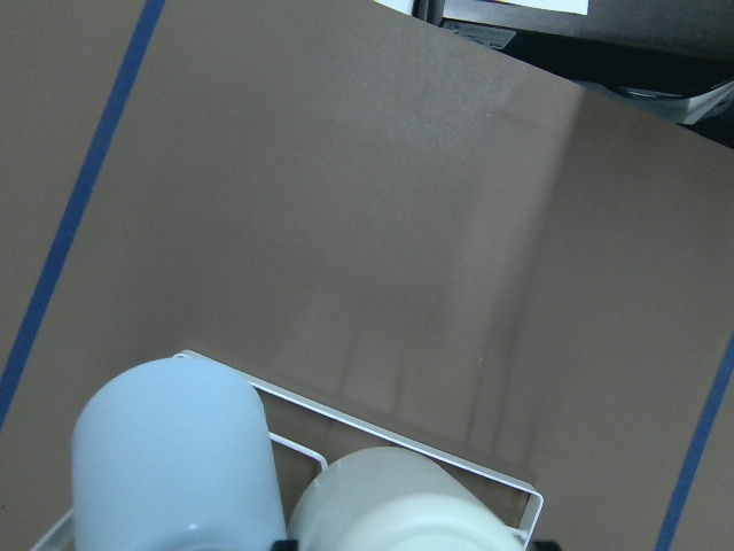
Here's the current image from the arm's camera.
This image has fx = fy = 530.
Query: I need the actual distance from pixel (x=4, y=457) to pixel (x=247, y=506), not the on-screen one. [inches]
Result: 8.1 inches
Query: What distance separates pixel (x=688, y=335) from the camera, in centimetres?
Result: 33.1 centimetres
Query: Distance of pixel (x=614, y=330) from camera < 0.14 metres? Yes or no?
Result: no
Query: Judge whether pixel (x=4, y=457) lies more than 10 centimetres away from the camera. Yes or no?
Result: yes
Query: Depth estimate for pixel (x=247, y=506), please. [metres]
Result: 0.173 metres
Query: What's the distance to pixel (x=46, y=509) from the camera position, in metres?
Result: 0.297 metres
